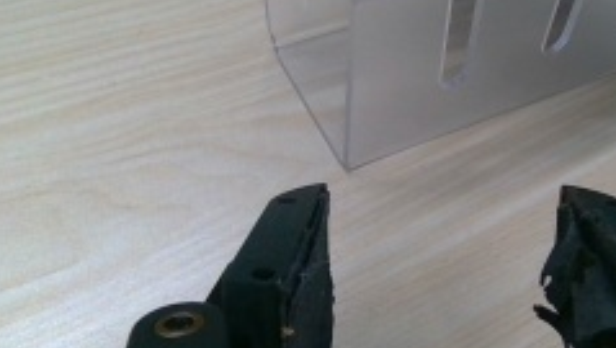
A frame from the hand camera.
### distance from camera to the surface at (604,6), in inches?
around 6.8 in

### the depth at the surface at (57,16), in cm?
around 23.7 cm

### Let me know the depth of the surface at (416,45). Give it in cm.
around 15.0 cm

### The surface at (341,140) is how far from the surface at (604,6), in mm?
around 97 mm

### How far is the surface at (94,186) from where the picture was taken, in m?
around 0.189 m

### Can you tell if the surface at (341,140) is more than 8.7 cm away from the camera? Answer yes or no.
yes

